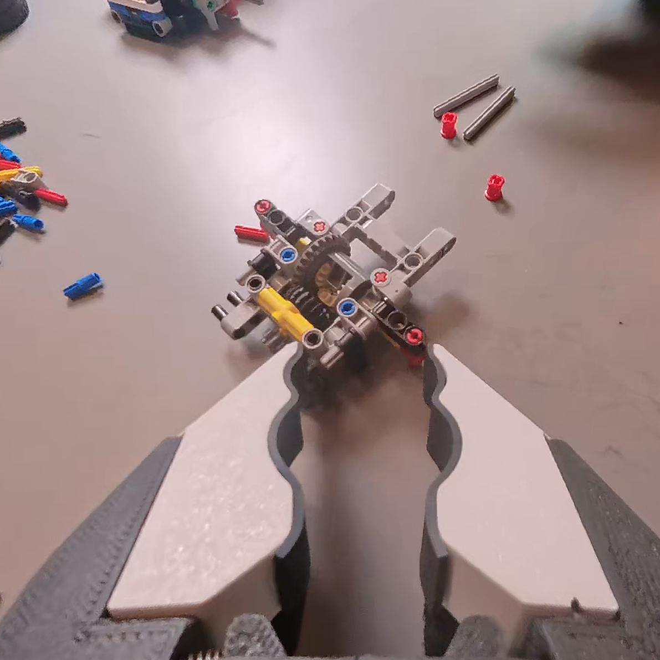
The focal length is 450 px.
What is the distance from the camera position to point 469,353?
16.8 cm

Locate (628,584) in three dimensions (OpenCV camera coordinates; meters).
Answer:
(0.044, 0.038, 0.058)

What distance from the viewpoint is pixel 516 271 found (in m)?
0.184

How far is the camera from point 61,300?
0.690 feet

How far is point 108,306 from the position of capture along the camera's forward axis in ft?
0.671

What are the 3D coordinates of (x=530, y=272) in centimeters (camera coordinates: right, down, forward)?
(8.3, -2.2, 18.2)

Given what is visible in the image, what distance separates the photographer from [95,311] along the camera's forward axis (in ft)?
0.670

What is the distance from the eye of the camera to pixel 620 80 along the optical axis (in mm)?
232

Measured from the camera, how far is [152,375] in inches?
7.23

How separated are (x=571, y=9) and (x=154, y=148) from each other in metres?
0.240

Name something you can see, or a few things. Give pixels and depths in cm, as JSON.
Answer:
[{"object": "small grey lego assembly", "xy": [331, 281], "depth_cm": 17.2}]

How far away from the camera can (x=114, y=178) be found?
0.806 feet

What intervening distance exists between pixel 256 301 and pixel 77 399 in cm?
8.3

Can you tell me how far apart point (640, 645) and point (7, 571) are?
0.610ft
